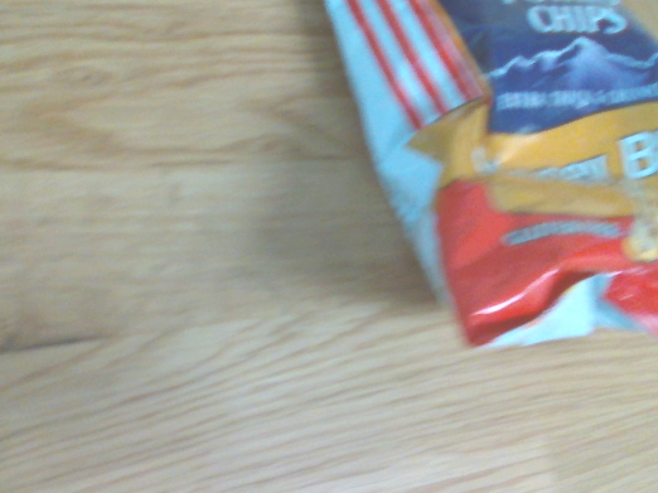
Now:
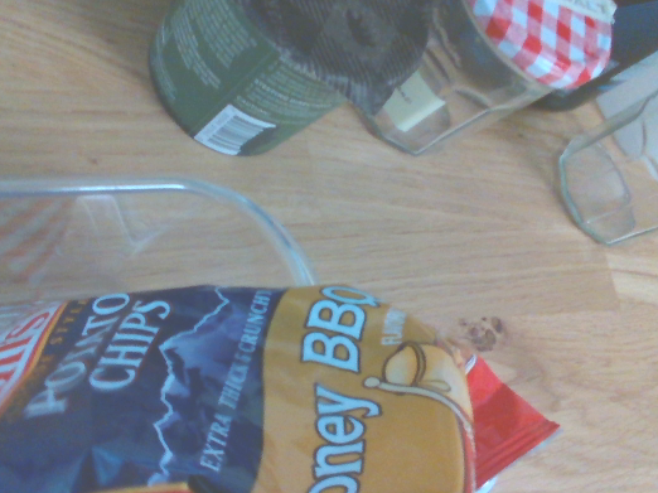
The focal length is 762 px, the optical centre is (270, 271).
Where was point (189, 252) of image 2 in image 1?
out of view
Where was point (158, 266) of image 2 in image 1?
out of view
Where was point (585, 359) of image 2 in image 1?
out of view
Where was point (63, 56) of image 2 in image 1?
out of view
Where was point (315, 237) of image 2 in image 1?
out of view
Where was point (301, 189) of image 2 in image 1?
out of view
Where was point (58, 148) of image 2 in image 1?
out of view
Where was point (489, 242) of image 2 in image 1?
out of view
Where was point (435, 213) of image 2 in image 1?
out of view
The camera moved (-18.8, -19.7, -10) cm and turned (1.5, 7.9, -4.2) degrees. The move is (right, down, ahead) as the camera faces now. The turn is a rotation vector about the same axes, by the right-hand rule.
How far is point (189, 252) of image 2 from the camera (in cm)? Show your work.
Match in image 1: out of view, so can't triangulate
Depth ~ 30.9 cm
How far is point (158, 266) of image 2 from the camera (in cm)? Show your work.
Match in image 1: out of view, so can't triangulate
Depth ~ 29.9 cm
